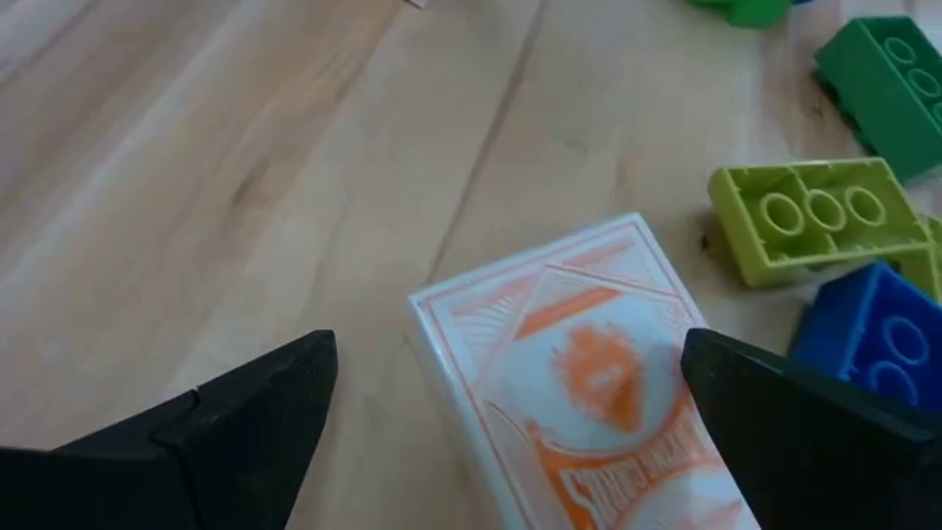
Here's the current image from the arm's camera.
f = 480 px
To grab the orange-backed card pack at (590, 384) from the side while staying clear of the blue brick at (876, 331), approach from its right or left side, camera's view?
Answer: Left.
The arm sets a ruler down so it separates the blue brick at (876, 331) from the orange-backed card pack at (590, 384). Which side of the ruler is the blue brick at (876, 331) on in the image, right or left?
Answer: Right.
